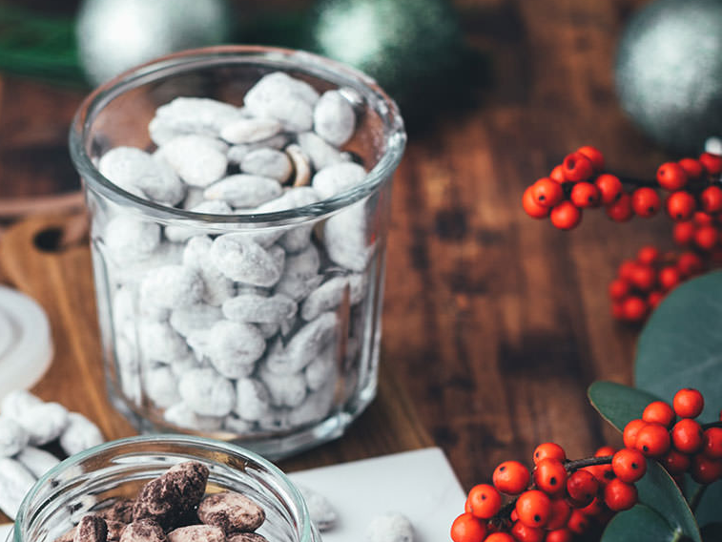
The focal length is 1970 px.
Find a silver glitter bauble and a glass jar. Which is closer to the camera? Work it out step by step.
Silver glitter bauble: pixel (149, 13), depth ~ 74.0 cm
Glass jar: pixel (278, 250), depth ~ 56.1 cm
Compare the depths: 56.1 < 74.0
Closer: glass jar
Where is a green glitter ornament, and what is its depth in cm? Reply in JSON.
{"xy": [393, 35], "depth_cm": 73.6}
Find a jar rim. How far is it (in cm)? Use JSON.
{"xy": [243, 58], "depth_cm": 63.2}
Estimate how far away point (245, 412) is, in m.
0.58
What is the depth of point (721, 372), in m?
0.57
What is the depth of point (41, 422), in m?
0.59
